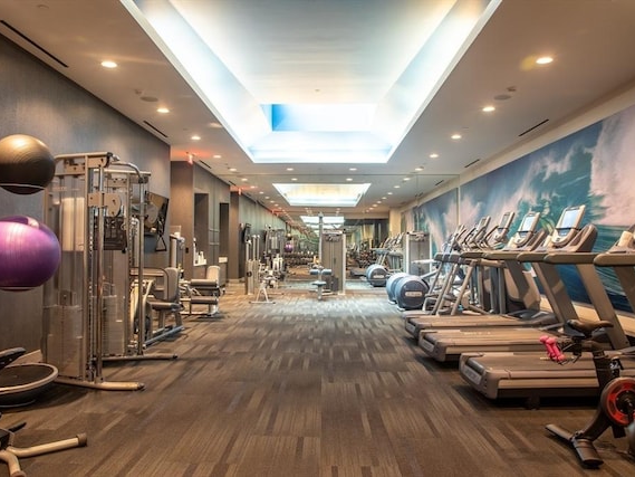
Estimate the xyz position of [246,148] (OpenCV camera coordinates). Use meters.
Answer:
(-1.48, -1.87, 9.24)

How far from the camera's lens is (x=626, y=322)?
211 inches

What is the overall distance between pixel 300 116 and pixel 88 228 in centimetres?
672

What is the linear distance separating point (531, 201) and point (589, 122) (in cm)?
194

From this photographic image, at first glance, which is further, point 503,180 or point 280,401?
point 503,180

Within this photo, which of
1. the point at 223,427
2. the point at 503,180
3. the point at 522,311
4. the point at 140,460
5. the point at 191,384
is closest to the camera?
the point at 140,460

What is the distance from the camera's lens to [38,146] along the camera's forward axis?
3132mm

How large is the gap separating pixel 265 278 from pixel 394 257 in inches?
194

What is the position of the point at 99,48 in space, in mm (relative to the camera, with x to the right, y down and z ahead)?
(-2221, -1937, 4552)

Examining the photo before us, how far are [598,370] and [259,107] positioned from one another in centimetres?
745

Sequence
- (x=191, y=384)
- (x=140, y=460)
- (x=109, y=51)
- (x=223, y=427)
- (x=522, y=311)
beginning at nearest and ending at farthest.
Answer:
(x=140, y=460), (x=223, y=427), (x=191, y=384), (x=109, y=51), (x=522, y=311)

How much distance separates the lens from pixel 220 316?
7799 mm

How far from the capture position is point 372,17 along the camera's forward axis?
16.9 feet

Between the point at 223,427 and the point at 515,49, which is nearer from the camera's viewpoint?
the point at 223,427

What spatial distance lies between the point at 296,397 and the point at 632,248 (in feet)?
9.87

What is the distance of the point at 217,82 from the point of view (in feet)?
23.1

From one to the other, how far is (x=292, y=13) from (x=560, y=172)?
4.69 metres

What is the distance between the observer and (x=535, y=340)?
454cm

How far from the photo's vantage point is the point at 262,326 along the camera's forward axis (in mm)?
6804

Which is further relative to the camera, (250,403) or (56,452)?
(250,403)

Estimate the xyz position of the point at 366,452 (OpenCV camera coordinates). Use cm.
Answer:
(29, 126, 262)

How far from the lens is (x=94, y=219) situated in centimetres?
387

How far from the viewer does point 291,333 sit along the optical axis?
626 centimetres
